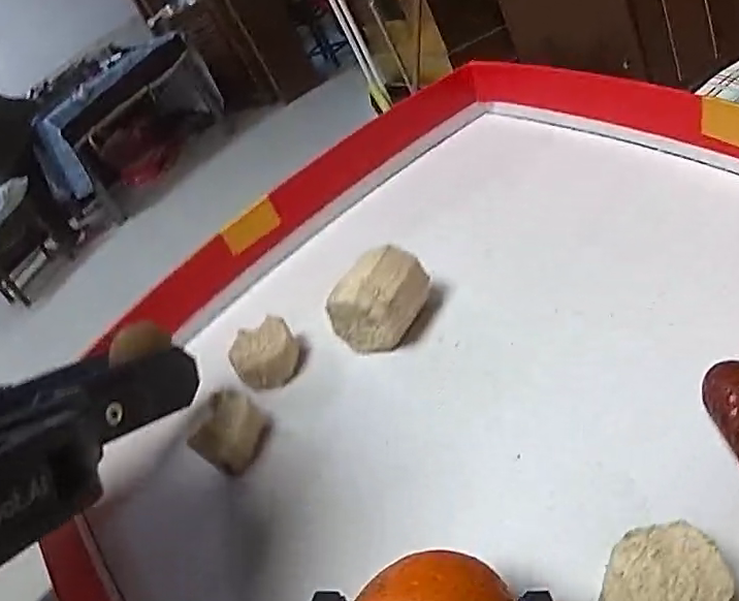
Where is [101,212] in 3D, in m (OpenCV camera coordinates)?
(-1.555, -0.580, 3.490)

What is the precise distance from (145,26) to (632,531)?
5.267 meters

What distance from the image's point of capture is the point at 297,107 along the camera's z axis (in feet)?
11.450

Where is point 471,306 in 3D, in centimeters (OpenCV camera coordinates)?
(3.2, 0.1, 20.4)

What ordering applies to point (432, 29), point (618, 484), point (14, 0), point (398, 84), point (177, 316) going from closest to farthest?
point (618, 484) < point (177, 316) < point (432, 29) < point (398, 84) < point (14, 0)

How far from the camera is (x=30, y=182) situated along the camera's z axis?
3.141m

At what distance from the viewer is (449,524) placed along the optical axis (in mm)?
147

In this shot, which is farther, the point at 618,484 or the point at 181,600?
the point at 181,600

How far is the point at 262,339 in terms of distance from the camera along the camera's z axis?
210 mm

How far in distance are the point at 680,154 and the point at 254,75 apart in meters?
3.830

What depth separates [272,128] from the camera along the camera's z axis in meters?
3.372

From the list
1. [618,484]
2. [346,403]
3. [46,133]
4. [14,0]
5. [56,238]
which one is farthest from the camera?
[14,0]

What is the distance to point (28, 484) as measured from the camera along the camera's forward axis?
94 mm

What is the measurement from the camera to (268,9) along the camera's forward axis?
3487 millimetres

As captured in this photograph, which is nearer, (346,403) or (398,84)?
(346,403)

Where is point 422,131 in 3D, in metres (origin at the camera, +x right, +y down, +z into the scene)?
(0.024, -0.081, 0.295)

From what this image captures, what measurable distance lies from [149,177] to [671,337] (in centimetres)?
396.2

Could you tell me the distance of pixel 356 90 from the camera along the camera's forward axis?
3.283m

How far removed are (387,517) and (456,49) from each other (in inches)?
81.09

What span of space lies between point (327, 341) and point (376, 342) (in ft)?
0.087

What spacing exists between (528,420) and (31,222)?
3.740 m

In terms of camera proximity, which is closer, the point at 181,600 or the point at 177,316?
the point at 181,600

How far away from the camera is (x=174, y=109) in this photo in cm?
403.6
